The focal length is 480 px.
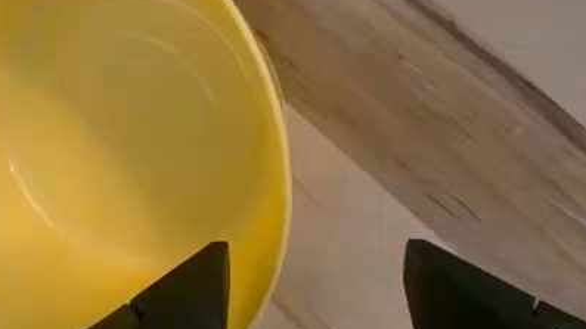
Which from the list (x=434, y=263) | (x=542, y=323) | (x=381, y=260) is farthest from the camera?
(x=381, y=260)

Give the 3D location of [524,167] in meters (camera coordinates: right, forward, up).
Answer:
(0.059, 0.124, -0.001)

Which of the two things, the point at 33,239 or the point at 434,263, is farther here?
the point at 33,239

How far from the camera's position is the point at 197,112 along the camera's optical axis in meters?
0.137

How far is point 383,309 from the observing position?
0.472 ft

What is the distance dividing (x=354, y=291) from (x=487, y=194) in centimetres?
4.8

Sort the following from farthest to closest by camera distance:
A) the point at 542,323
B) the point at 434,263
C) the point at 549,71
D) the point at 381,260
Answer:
1. the point at 381,260
2. the point at 549,71
3. the point at 434,263
4. the point at 542,323

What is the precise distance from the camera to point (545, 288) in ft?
0.429

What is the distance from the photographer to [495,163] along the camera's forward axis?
125 millimetres

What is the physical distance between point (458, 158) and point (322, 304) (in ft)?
0.199

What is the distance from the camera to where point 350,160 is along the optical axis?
0.134 meters

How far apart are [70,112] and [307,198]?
3.10 inches

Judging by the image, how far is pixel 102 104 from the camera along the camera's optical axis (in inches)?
5.67

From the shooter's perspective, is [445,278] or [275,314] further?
[275,314]

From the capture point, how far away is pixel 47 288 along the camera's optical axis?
5.45 inches

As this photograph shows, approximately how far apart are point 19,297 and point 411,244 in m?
0.111

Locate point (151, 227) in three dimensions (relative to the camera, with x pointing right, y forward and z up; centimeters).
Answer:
(-4.6, 15.2, -2.0)

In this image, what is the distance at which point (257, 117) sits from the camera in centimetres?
13.2

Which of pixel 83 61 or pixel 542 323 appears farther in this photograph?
pixel 83 61

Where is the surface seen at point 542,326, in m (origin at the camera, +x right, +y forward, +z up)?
(0.034, 0.066, -0.023)

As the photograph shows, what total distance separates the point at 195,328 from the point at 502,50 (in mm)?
95

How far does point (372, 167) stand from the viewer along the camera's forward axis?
133mm

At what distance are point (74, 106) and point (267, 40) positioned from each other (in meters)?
0.065
